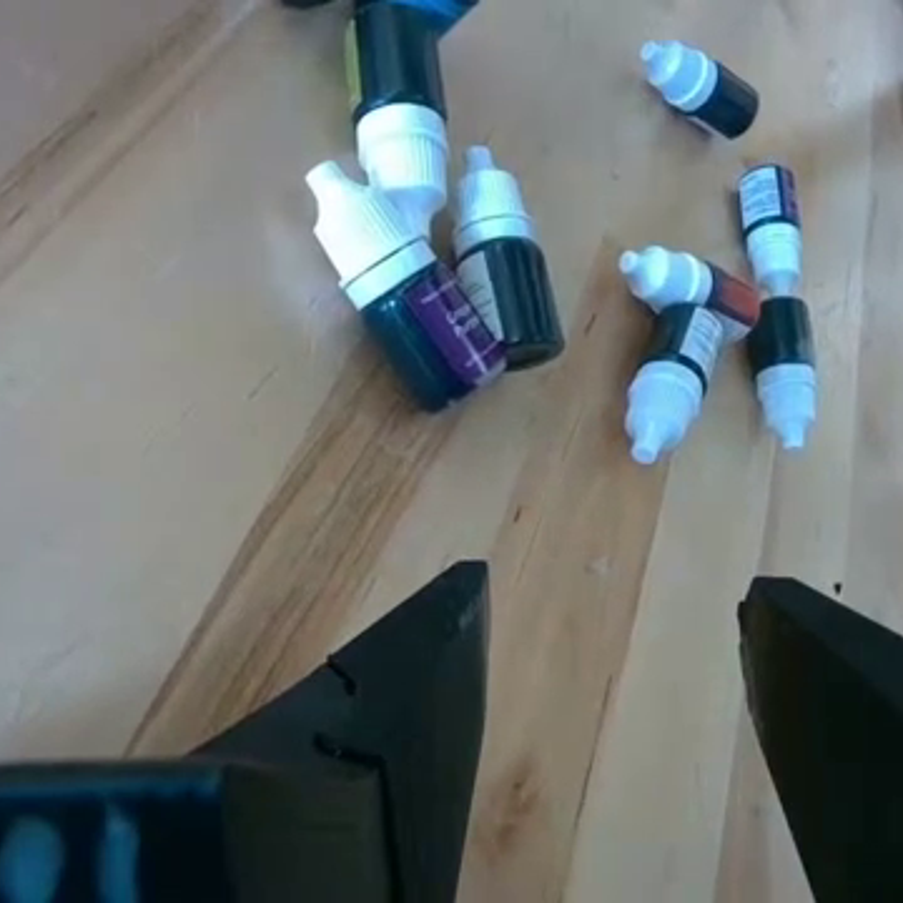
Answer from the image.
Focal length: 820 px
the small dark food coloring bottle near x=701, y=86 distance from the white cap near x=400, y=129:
100 mm.
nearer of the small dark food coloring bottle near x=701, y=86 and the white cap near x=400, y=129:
The white cap.
